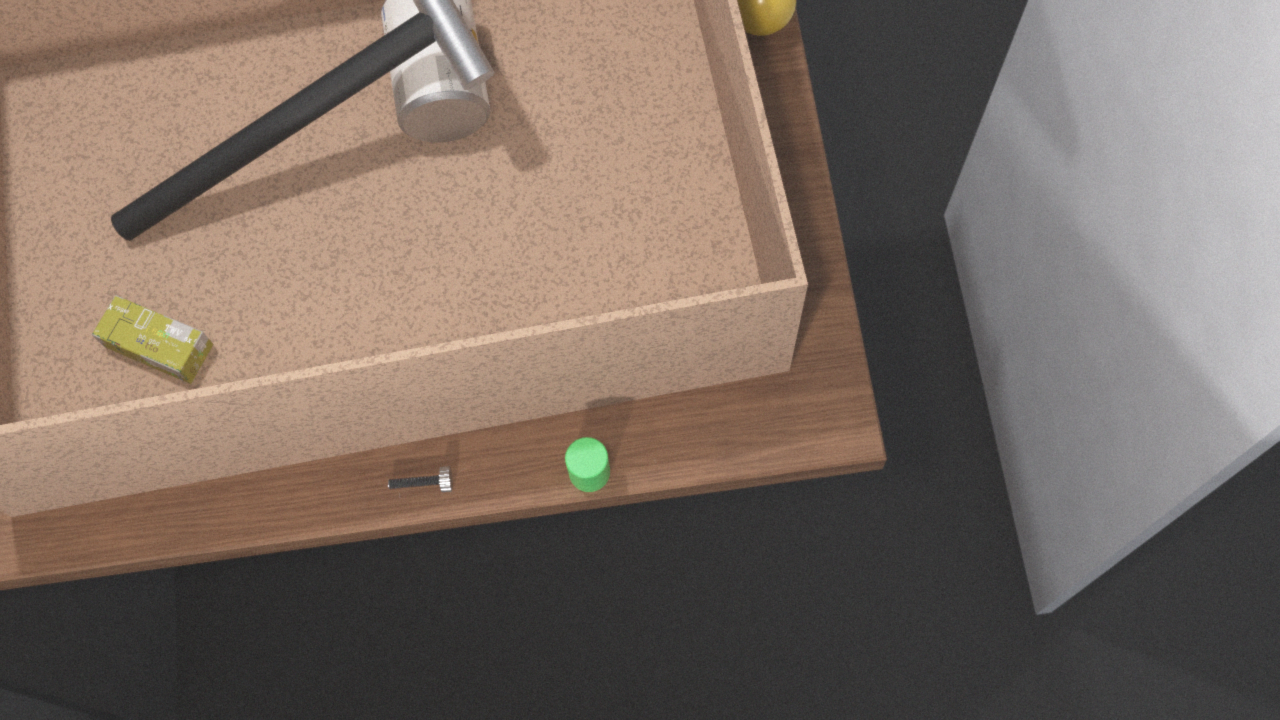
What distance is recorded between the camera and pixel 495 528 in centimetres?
194.1

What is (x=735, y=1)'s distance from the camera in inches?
40.88

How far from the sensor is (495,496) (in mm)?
1093

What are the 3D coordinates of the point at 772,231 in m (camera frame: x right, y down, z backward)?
(0.094, -0.091, -1.032)

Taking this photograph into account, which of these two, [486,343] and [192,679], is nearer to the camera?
[486,343]

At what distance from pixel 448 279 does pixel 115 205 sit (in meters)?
0.283

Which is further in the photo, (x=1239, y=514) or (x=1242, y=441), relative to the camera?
(x=1239, y=514)

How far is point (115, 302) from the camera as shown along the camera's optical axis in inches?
44.13

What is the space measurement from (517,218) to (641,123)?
131 millimetres

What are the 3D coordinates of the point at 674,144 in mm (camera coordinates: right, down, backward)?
(28, -176, -1188)

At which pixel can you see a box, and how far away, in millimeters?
(153,339), 1109 millimeters

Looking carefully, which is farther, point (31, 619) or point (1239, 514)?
point (1239, 514)

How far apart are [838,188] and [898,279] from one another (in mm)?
163

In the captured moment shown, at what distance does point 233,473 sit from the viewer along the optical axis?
1.100 metres

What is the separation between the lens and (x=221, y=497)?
1.098m

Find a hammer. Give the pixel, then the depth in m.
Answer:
[311,106], 1.109 m

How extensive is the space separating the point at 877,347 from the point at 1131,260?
0.654m

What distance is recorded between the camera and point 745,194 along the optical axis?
113.8 cm

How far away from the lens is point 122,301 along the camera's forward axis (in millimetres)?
1121
